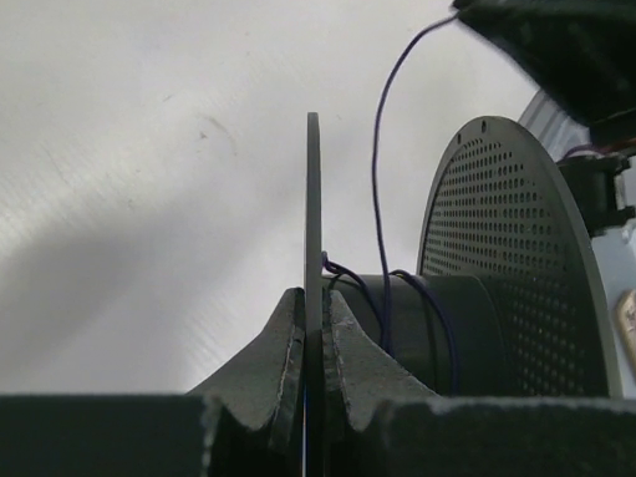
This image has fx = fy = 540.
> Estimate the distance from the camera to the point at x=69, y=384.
roughly 33.3 cm
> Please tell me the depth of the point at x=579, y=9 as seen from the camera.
roughly 18.0 cm
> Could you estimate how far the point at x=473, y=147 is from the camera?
roughly 20.6 cm
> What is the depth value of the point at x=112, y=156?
roughly 36.4 cm
